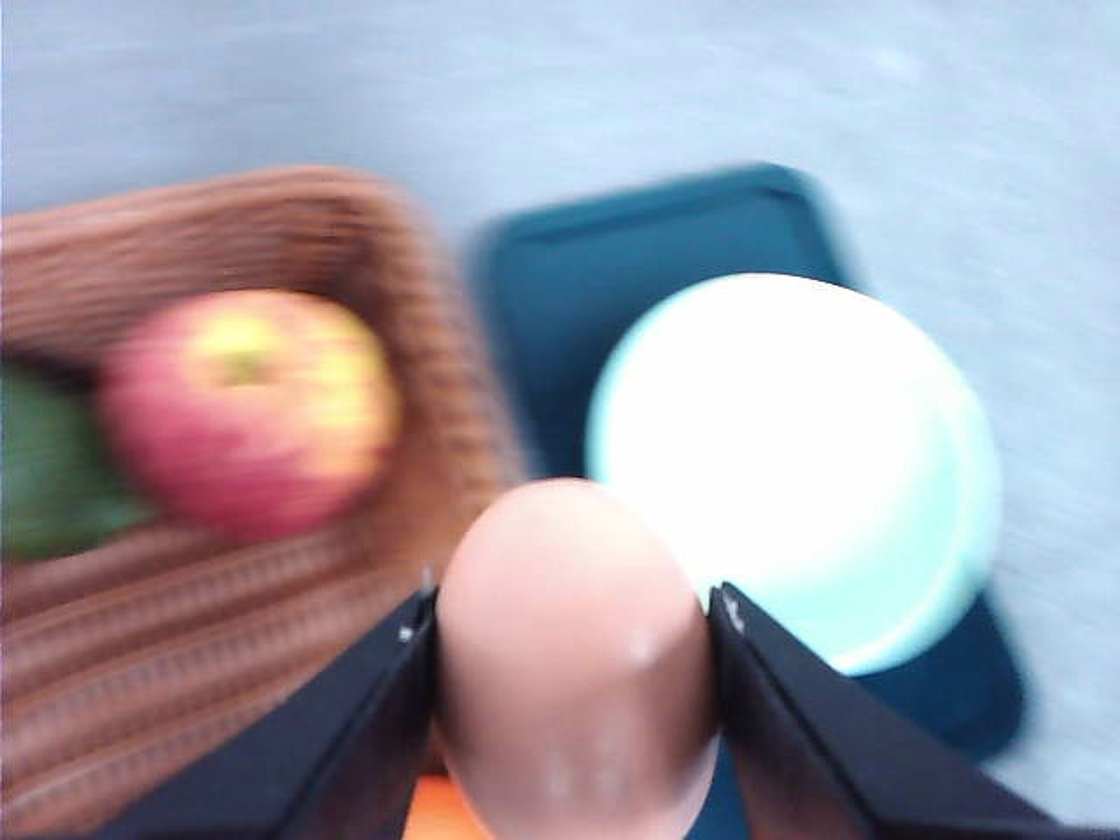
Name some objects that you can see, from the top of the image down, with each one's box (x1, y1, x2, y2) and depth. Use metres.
dark blue tray: [474, 164, 1024, 838], 0.334 m
brown wooden tray: [2, 166, 523, 836], 0.252 m
white bowl: [588, 275, 1001, 674], 0.329 m
red yellow apple: [100, 290, 401, 539], 0.213 m
green vegetable: [0, 360, 150, 560], 0.224 m

